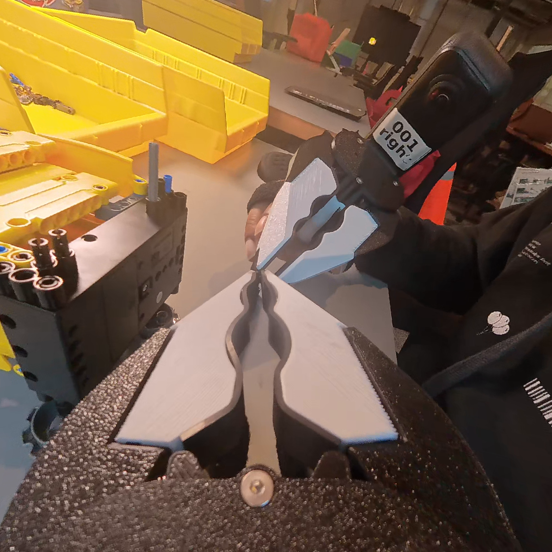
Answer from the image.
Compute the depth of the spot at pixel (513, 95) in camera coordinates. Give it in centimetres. 86.5
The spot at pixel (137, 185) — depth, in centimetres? 16.9
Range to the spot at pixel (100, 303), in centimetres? 11.4
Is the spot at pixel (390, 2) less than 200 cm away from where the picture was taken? No
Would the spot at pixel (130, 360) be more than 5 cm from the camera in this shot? Yes
